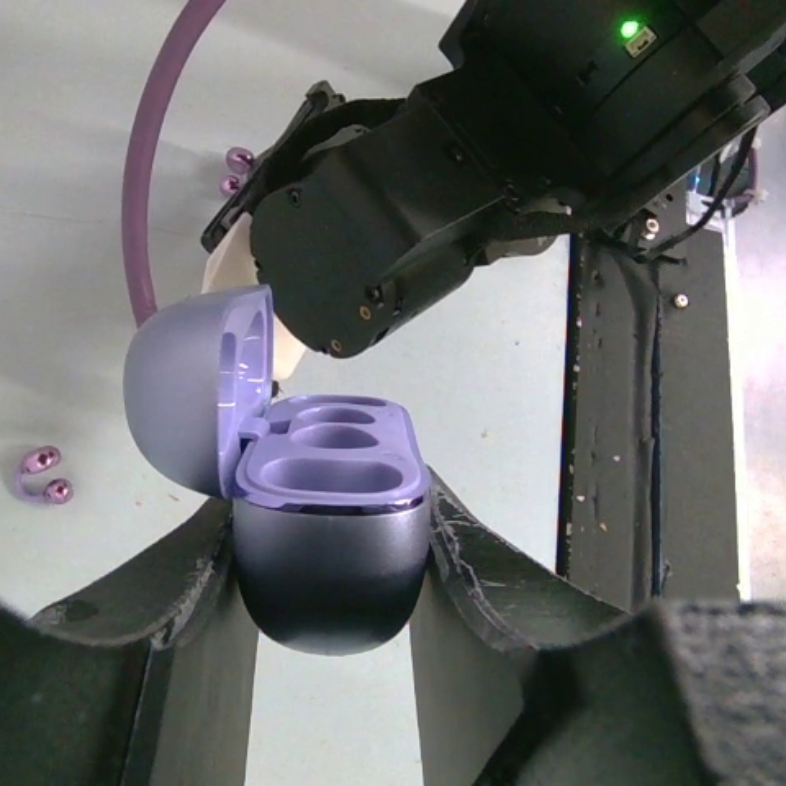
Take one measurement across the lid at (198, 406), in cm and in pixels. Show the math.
Actual span ≈ 2.7 cm
Opposite edges: (198, 295), (198, 492)
Span in pixels = 492 - 295 = 197 px
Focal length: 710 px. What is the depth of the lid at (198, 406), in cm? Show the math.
Depth = focal length · actual span / span in pixels = 710 · 2.7 / 197 = 9.7 cm
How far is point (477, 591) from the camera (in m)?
0.08
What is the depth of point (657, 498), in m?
0.43
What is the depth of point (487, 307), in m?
0.45
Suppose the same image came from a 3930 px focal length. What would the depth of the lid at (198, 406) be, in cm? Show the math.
Depth = focal length · actual span / span in pixels = 3930 · 2.7 / 197 = 53.9 cm
